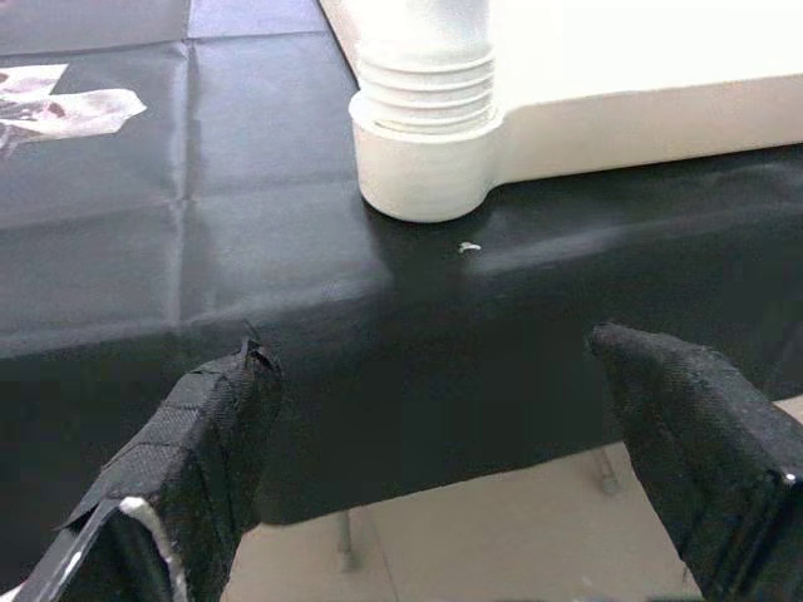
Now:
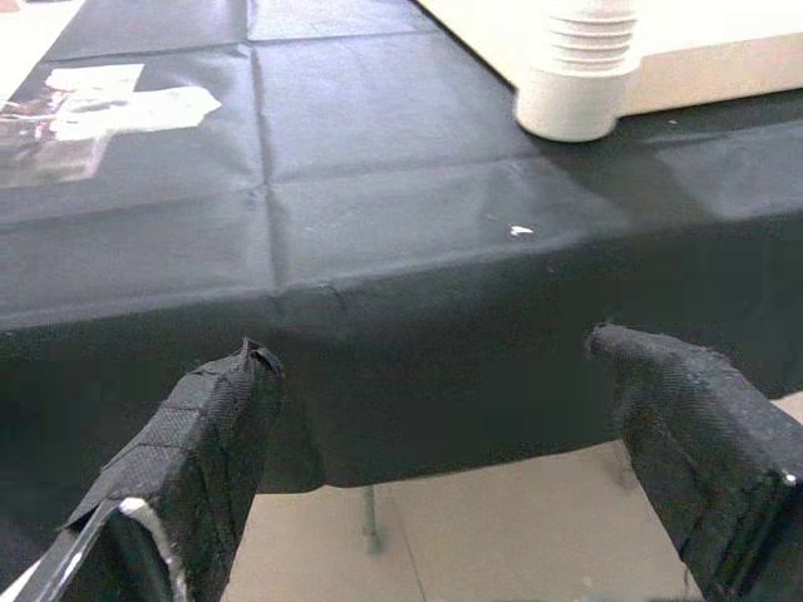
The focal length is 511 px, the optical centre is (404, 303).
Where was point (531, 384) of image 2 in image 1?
[486, 416]
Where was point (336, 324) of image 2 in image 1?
hidden
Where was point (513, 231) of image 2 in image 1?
[461, 248]
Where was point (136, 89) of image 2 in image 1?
[54, 92]
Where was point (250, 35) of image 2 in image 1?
[189, 32]
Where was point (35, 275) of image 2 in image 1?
out of view
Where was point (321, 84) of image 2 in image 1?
[262, 85]
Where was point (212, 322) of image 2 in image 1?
[108, 363]
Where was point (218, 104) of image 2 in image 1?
[145, 108]
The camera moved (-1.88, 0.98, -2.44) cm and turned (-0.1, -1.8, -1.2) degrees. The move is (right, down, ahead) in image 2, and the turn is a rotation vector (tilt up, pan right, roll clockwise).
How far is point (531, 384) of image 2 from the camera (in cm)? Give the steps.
In image 1: (486, 416)
Lens distortion: small
Without the rotation = (486, 416) rotated by (0.1, 1.8, 1.2) degrees = (500, 418)
Disparity in y = 418 − 384 = 34 px
Pixels from centre = 418 − 303 = 115 px
Depth = (focal length × move down − pixels from centre × move ahead) / disparity = (511 × 0.98 − 115 × (-2.44)) / 34 = (500.78 − (-280.6)) / 34 = 781.38 / 34 = 23.0 cm
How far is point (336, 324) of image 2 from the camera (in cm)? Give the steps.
In image 1: hidden, so can't triangulate
Depth ≈ 19.8 cm
